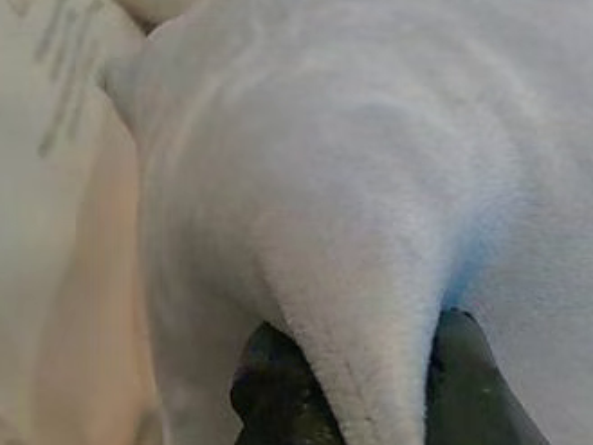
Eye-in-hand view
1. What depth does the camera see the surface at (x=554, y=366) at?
Roughly 10.0 cm from the viewpoint.
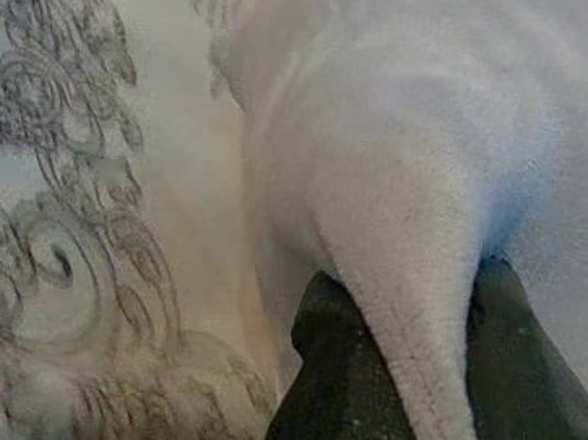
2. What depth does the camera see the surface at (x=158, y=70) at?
Roughly 40.5 cm from the viewpoint.
